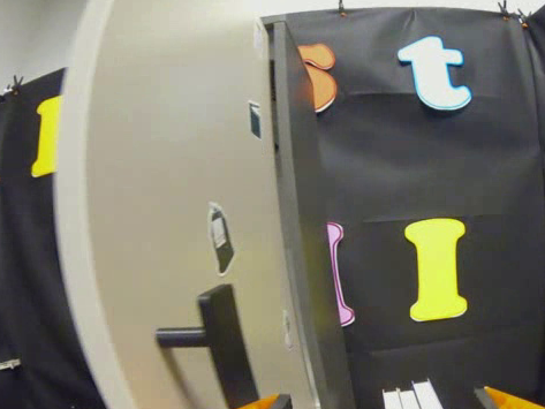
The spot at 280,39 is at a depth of 0.466 m.
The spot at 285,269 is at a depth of 0.422 m.
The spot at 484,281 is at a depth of 0.822 m.
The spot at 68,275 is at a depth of 0.115 m.
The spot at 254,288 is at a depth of 0.294 m.
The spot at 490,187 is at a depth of 0.841 m.
